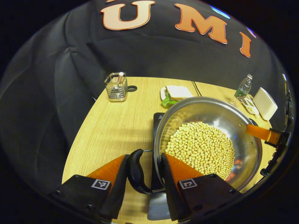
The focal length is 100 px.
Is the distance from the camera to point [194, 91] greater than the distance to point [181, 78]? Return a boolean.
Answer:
false
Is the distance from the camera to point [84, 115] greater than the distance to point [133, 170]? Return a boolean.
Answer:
true
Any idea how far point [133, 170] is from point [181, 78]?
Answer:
about 0.668 meters
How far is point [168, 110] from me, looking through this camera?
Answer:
about 0.176 meters
